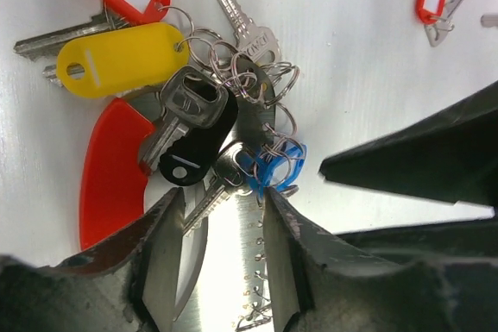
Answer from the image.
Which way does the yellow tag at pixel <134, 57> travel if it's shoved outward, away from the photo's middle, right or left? Left
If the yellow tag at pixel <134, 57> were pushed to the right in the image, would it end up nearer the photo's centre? Yes
